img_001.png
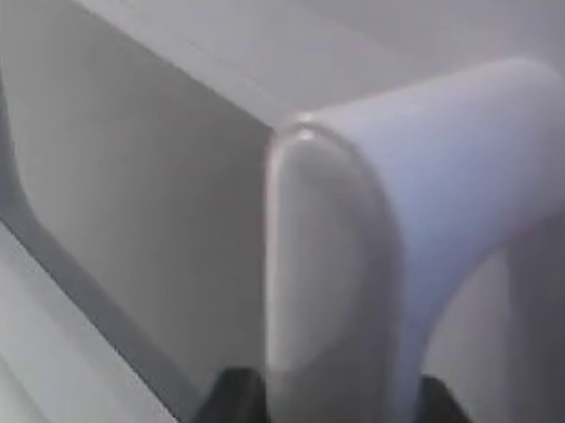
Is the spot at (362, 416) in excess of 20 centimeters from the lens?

no

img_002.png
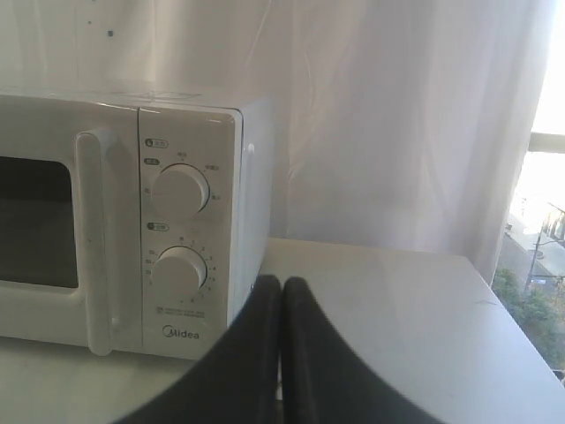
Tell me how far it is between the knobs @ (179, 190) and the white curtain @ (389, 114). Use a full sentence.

The knobs @ (179, 190) and the white curtain @ (389, 114) sit about 50.2 centimeters from each other.

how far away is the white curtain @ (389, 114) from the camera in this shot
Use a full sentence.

The white curtain @ (389, 114) has a depth from the camera of 76.2 centimeters.

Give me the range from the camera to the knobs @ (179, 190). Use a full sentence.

Looking through the camera, the knobs @ (179, 190) are about 36.2 centimeters away.

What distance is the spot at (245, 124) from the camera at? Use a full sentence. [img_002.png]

The estimated depth of the spot at (245, 124) from the camera is 38.7 centimeters.

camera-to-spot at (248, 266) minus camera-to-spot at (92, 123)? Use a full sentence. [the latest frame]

Seen from the camera, the spot at (248, 266) lies further off than the spot at (92, 123) by about 16.2 centimeters.

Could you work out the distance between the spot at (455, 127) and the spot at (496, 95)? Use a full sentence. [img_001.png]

The distance from the spot at (455, 127) to the spot at (496, 95) is 0.7 centimeters.

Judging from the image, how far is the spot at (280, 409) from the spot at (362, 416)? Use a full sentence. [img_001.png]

Measured in 3D, the distance from the spot at (280, 409) to the spot at (362, 416) is 1.2 centimeters.

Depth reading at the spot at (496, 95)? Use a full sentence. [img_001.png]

As far as I can tell, the spot at (496, 95) is 8.5 centimeters from the camera.

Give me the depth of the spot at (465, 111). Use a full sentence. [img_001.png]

The z-distance from the camera to the spot at (465, 111) is 8.3 centimeters.

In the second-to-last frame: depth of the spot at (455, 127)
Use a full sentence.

The scene depth at the spot at (455, 127) is 8.1 centimeters.

